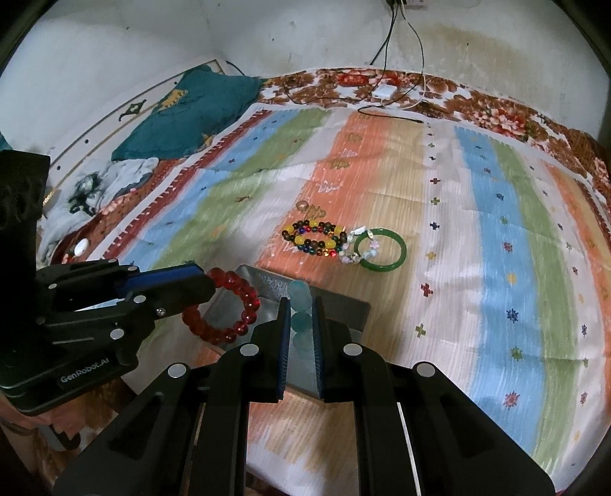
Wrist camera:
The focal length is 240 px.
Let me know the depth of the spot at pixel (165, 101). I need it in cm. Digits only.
70.2
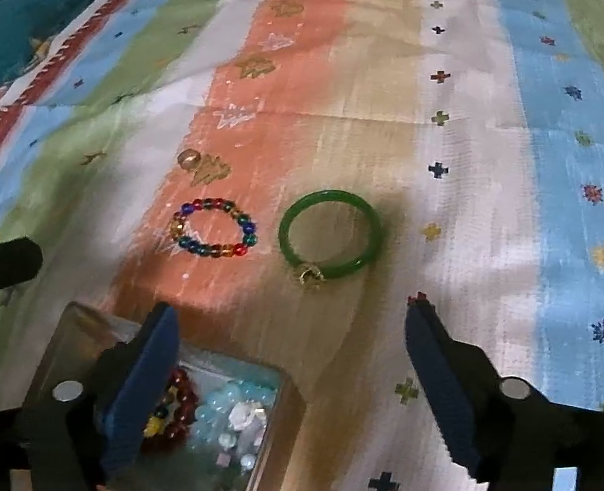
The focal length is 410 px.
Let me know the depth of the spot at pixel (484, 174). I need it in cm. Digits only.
29.5
